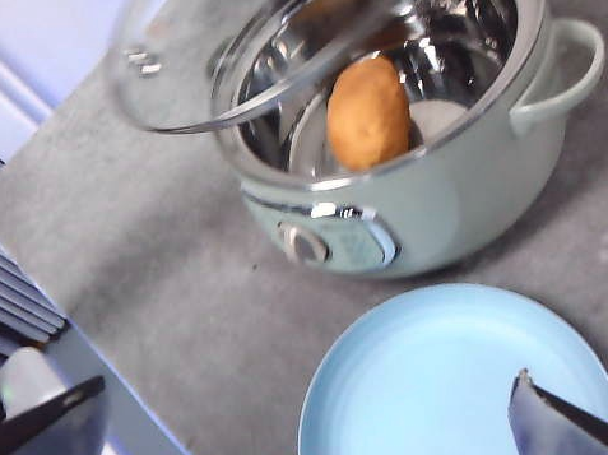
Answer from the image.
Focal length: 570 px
Question: Is the plate @ [455, 436] closer to the left or right edge of the photo?
Answer: right

Question: If the open steamer @ [431, 181] were knocked straight sideways toward the closer of the photo's left and right edges, which edge would it head for, left or right?
Answer: right

Question: To slide the open steamer @ [431, 181] to the nearest side edge of the photo, which way should it move, right or left?
Answer: right

